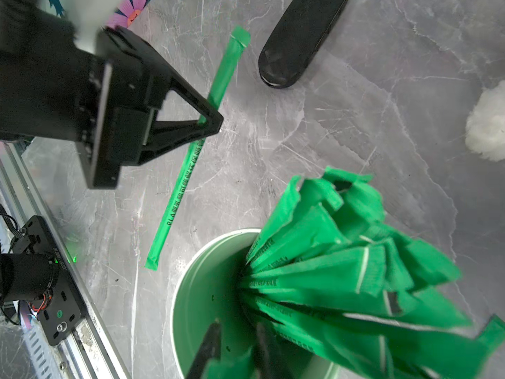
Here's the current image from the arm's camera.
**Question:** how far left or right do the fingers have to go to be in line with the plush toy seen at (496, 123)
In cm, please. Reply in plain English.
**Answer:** Relative to the jaws, the side-to-side position of the plush toy seen at (496, 123) is 23.6 cm to the right.

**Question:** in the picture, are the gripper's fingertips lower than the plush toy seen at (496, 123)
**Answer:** Yes.

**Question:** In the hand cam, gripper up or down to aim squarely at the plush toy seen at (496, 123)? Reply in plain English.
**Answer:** In the gripper's camera frame, the direction toward the plush toy seen at (496, 123) is up.

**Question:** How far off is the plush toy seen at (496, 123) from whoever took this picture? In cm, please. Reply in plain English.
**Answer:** The plush toy seen at (496, 123) has a depth from the camera of 21.0 cm.

